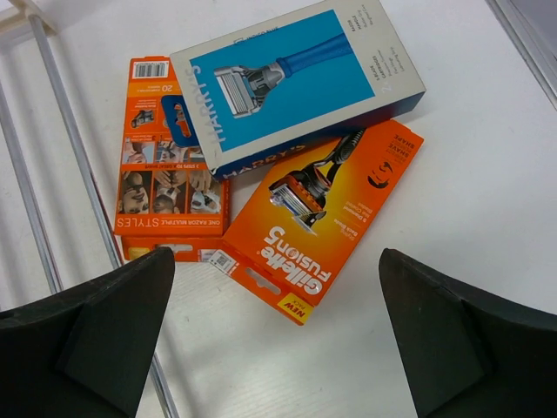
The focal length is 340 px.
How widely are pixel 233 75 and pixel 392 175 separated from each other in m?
0.160

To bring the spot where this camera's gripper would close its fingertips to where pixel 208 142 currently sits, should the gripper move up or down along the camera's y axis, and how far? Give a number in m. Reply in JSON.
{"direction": "up", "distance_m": 0.071}

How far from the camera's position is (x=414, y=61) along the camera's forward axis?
344 mm

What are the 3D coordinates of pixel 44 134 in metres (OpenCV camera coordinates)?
(-0.238, -0.075, 0.348)

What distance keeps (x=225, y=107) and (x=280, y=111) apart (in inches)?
1.78

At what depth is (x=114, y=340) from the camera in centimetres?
9.6

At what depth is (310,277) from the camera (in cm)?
28.6

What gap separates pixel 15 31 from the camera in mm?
356

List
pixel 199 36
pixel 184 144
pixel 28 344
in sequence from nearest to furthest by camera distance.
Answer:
pixel 28 344 → pixel 184 144 → pixel 199 36

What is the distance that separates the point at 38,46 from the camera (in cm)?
33.9

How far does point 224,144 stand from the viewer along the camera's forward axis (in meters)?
0.274

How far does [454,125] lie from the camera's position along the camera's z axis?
0.329 metres

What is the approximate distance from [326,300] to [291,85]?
0.188 m

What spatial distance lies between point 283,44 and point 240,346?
0.263m

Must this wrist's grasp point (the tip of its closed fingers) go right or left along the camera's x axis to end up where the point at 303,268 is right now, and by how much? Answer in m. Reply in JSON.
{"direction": "right", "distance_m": 0.025}

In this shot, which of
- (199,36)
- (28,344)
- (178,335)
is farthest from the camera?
(199,36)

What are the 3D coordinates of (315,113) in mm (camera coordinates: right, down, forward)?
(31, -76, 276)

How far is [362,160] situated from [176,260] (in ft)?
0.627

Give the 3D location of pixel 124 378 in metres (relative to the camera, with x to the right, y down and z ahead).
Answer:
(-0.046, 0.052, 0.103)

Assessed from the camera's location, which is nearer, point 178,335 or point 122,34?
point 178,335

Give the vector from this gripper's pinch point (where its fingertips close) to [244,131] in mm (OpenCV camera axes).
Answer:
(-23, -80, 127)

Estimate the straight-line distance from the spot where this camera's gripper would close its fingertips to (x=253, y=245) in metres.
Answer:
0.145

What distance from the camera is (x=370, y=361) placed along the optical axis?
294 mm

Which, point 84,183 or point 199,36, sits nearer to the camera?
point 84,183

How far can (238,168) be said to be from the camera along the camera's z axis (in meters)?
0.283

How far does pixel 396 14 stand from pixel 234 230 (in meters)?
0.280
